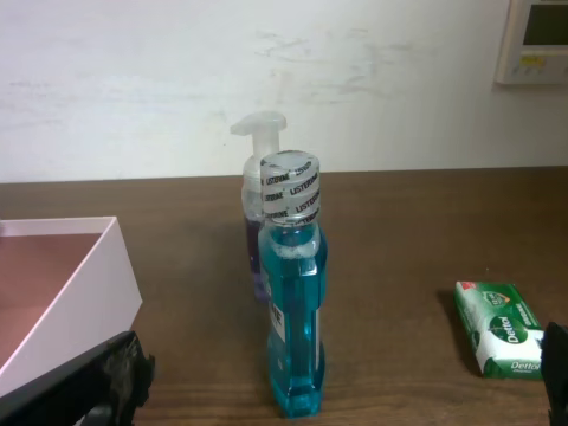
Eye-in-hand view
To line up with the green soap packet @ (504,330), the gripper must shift right.
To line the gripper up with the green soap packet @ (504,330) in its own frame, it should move 0.134 meters to the right and 0.131 meters down.
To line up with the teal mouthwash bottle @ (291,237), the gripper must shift left.
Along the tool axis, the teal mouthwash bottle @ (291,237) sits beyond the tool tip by 0.108 meters.
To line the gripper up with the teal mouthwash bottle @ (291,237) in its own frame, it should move 0.019 meters to the left and 0.026 meters down.
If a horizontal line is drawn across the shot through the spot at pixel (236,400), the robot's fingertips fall above it.
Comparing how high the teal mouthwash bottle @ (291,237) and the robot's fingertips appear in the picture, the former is higher.
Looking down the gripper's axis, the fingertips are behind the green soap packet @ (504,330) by 0.155 meters.
